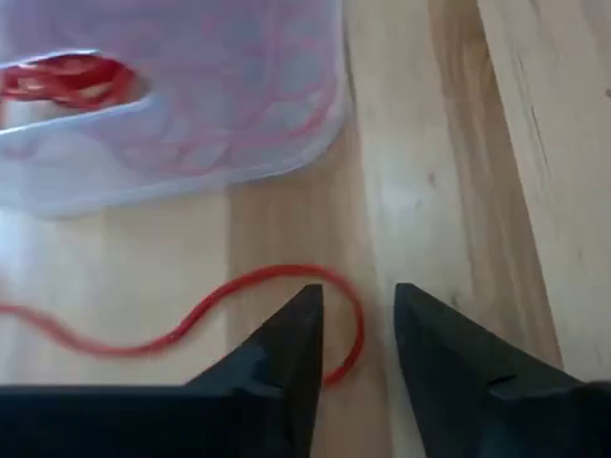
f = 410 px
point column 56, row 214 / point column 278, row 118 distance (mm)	83
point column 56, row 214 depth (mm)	143
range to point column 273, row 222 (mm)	126
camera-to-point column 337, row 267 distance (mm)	118
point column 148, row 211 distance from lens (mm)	137
